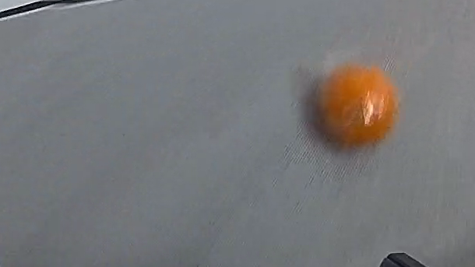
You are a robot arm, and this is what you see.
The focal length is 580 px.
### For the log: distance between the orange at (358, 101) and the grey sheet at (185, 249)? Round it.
Approx. 4 inches

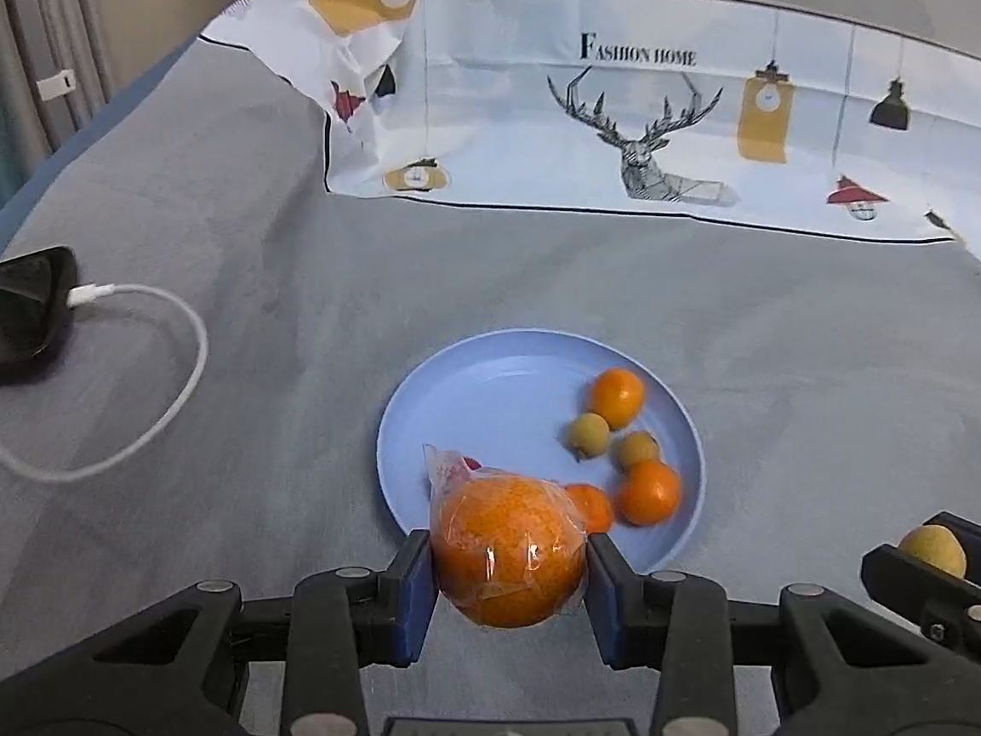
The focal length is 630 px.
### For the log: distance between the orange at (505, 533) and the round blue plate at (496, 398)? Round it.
Approx. 11 inches

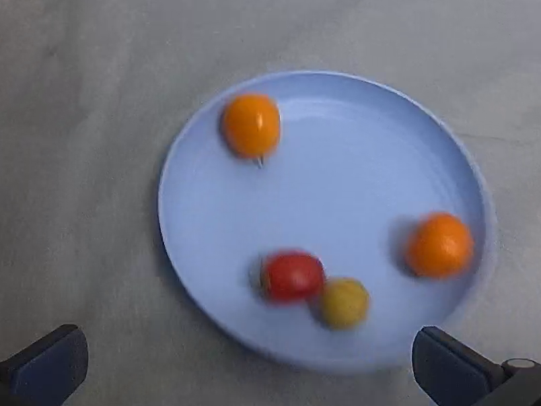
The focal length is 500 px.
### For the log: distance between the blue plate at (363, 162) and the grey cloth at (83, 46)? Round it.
Approx. 8 inches

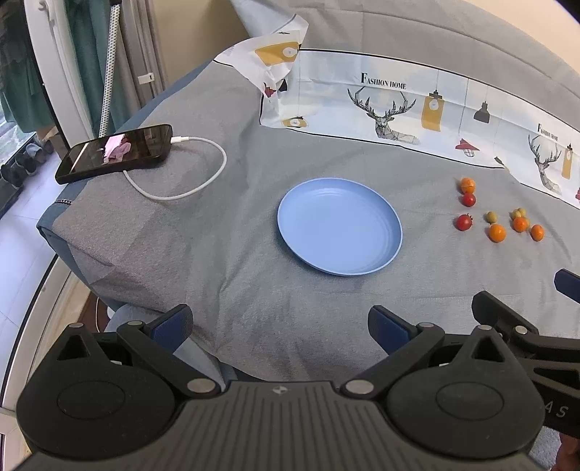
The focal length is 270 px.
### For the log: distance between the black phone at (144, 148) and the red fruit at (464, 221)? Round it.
Approx. 21 inches

